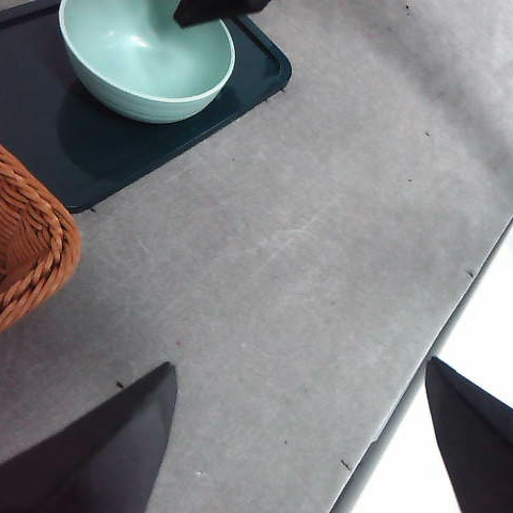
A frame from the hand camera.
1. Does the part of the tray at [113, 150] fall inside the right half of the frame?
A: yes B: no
B: no
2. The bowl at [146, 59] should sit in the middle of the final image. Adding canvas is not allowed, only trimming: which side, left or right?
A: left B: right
B: right
